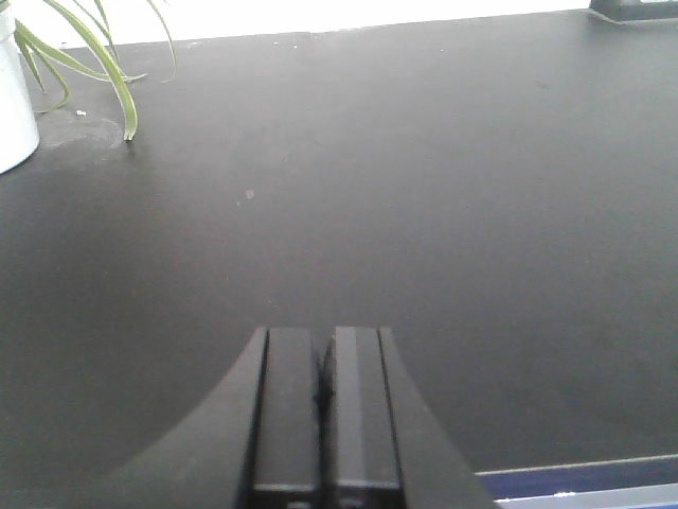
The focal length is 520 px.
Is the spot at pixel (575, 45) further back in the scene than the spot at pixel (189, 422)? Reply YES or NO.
YES
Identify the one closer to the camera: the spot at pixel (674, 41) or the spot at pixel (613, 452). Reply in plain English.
The spot at pixel (613, 452), I think.
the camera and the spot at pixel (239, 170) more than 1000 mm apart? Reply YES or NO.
NO
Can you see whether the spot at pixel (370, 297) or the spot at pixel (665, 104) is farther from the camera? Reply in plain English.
the spot at pixel (665, 104)
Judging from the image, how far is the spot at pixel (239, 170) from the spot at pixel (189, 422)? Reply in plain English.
I'd say 407 mm.
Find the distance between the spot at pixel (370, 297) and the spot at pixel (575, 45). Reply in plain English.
Close to 559 mm.
